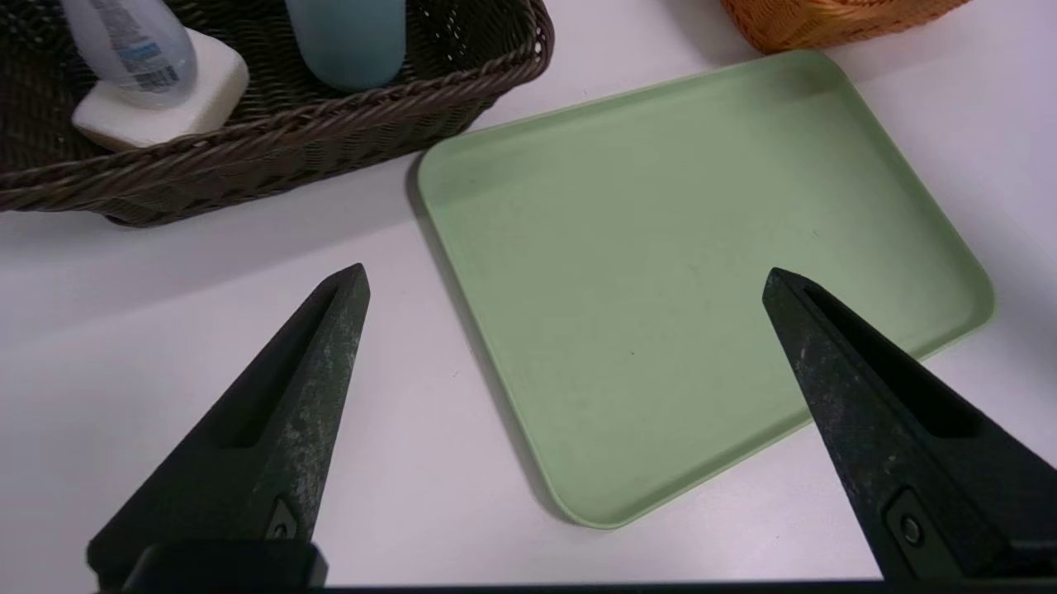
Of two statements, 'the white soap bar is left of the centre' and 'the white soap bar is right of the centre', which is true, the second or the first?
The first
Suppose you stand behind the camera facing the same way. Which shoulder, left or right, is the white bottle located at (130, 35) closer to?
Left
